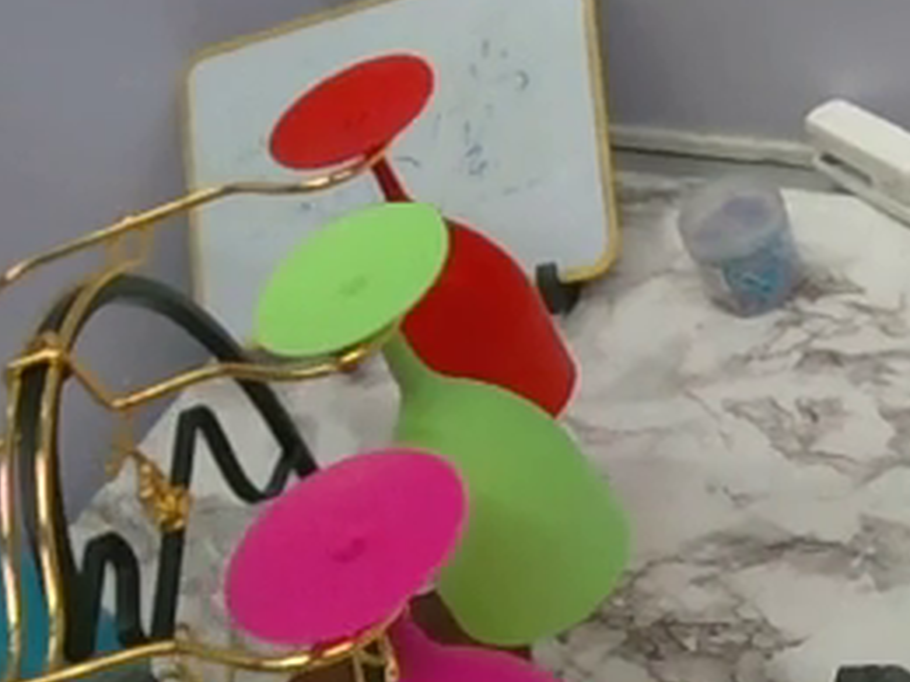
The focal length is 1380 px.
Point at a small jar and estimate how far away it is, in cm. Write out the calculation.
Pixel: (736, 232)
Endpoints: (721, 179), (758, 314)
Apparent size = sqrt((758 - 721)^2 + (314 - 179)^2) = 140 px
Physical size: about 8.1 cm
Depth = focal length * physical size / apparent size = 1380 * 8.1 / 140 = 79.8 cm
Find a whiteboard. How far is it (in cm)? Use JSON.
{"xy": [502, 152], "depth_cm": 84.3}
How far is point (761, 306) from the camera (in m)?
0.773
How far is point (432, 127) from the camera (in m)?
0.863
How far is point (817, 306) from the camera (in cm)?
76.0
